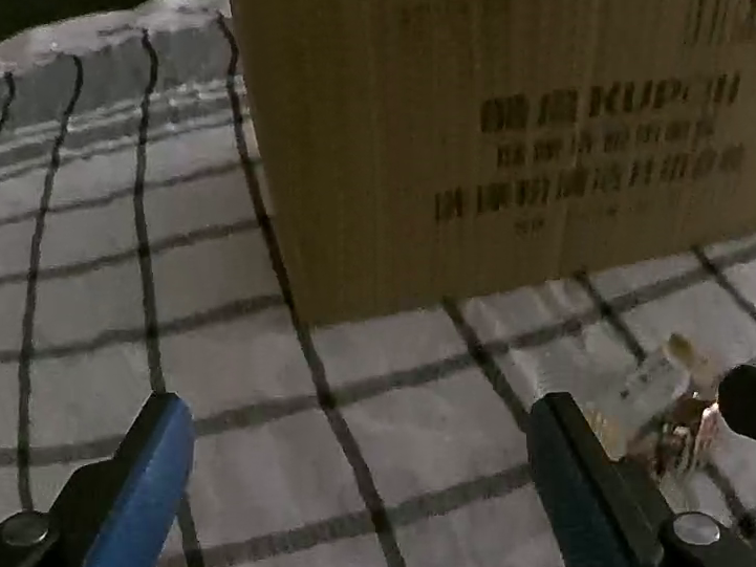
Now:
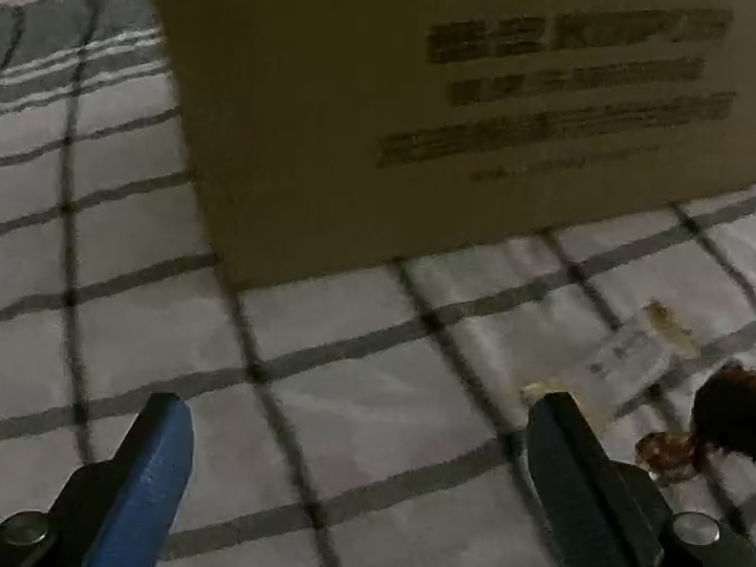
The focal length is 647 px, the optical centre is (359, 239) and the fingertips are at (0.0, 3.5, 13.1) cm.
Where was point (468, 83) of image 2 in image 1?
[513, 147]
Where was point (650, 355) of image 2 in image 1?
[671, 381]
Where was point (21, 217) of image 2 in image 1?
[100, 258]
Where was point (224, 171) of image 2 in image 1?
[298, 223]
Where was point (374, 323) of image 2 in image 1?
[430, 355]
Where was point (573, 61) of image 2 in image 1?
[604, 125]
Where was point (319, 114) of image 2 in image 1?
[384, 176]
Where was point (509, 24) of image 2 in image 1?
[548, 97]
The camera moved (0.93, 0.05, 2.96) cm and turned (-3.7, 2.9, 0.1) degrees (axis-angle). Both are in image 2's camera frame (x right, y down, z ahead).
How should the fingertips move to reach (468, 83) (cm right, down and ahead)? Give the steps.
In image 1: (513, 147)
Lens distortion: too large to triangulate
Estimated depth ≈ 17.7 cm
Right of the camera ≈ 3.1 cm
Down from the camera ≈ -4.4 cm
Offset = (right, down, depth) - fingertips = (3.1, -4.4, 17.7) - (0.0, 3.5, 13.1) = (3.1, -7.9, 4.6) cm
Would the fingertips close on that exact spot? no
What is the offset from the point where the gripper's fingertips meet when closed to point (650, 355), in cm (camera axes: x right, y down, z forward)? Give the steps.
In image 1: (671, 381)
Lens distortion: too large to triangulate
Estimated depth ≈ 18.6 cm
Right of the camera ≈ 9.1 cm
Down from the camera ≈ 3.6 cm
Offset = (right, down, depth) - fingertips = (9.1, 3.6, 18.6) - (0.0, 3.5, 13.1) = (9.1, 0.1, 5.5) cm
Would the fingertips close on that exact spot? no
